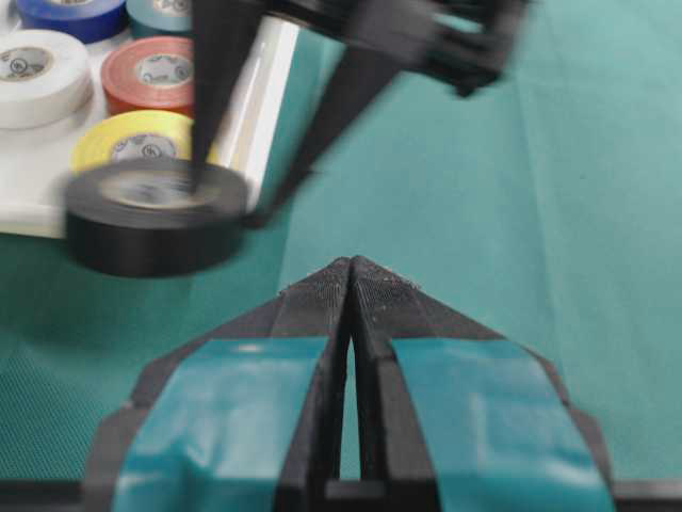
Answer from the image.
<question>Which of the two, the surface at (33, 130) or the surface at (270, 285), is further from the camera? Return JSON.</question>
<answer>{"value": "surface at (33, 130)"}</answer>
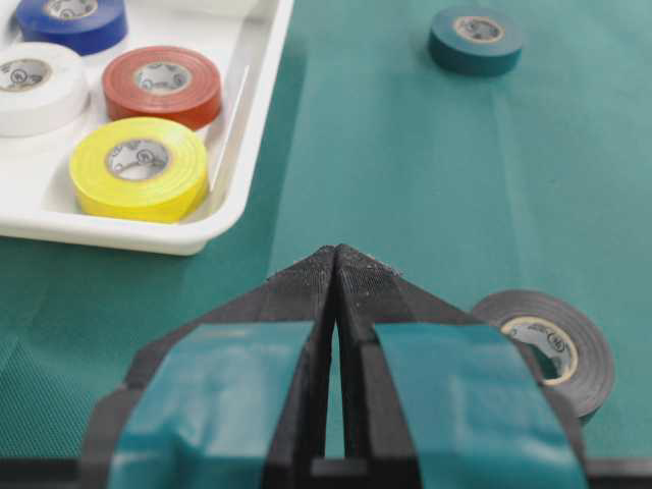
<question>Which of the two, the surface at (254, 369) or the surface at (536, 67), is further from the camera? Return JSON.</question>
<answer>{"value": "surface at (536, 67)"}</answer>
